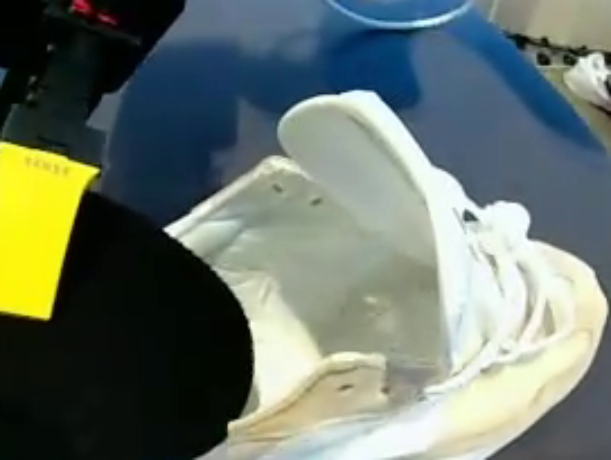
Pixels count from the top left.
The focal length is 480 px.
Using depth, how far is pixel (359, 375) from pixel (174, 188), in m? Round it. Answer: 0.23 meters
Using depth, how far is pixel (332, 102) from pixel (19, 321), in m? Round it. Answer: 0.09 meters
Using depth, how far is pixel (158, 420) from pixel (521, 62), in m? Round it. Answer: 0.54 meters
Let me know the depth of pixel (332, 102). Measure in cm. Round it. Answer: 12 centimeters
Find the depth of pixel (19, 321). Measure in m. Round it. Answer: 0.10 meters
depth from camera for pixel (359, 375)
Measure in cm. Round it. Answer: 13 centimeters
